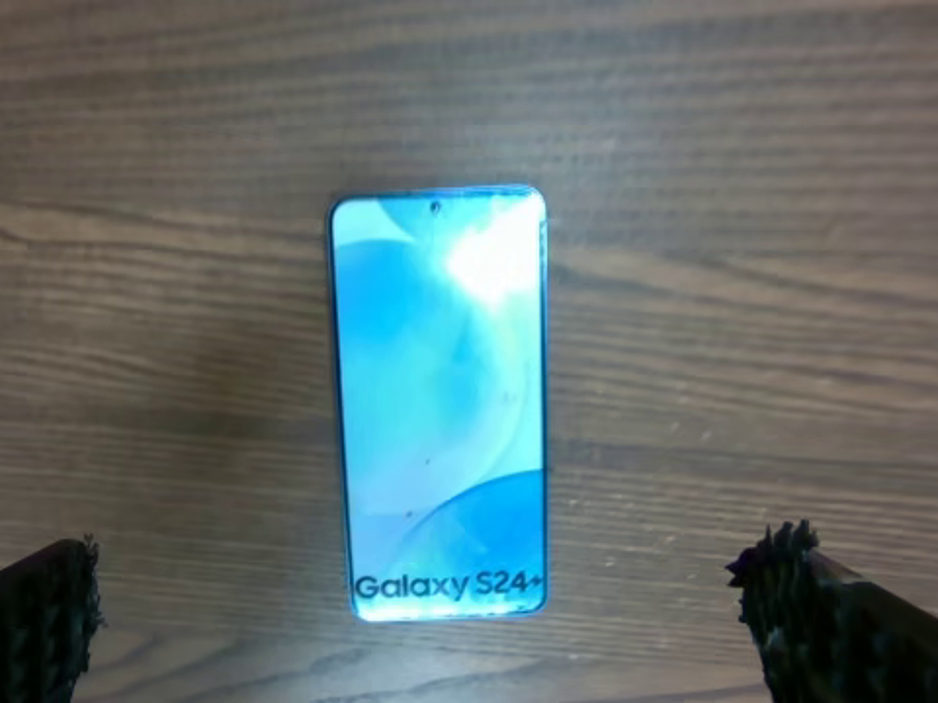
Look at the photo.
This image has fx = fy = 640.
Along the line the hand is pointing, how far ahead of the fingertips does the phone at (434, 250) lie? About 14.5 cm, forward only.
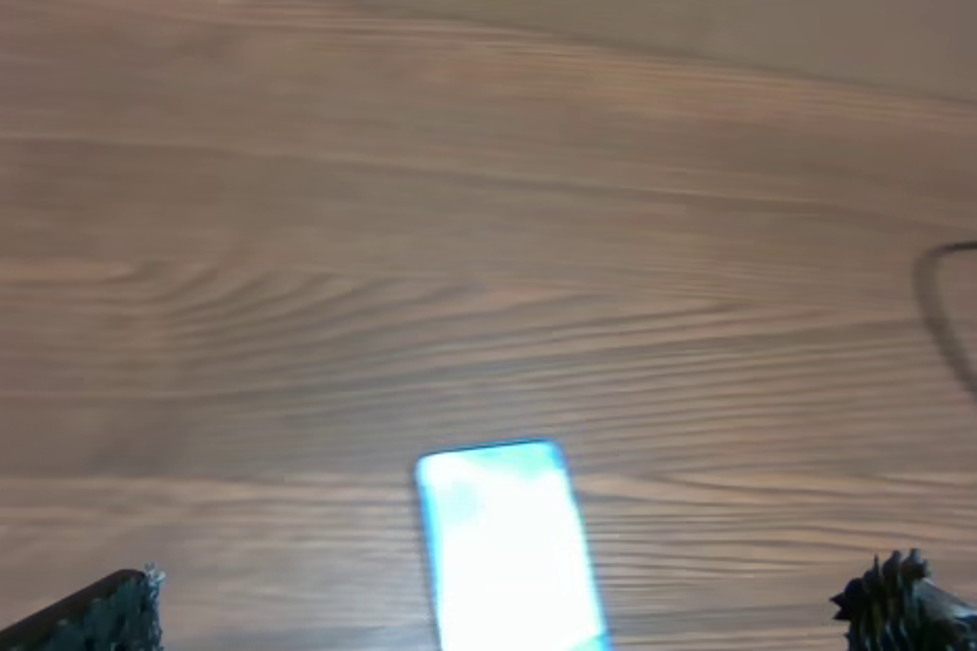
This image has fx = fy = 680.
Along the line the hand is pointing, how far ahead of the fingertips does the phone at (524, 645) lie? About 15.6 cm, forward only.
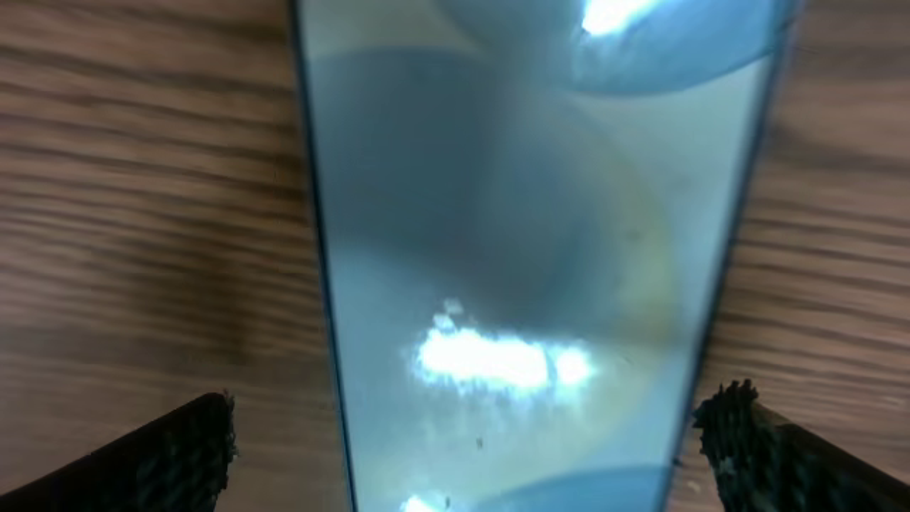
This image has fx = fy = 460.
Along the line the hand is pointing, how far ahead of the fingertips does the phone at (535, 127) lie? About 1.2 cm, forward only.
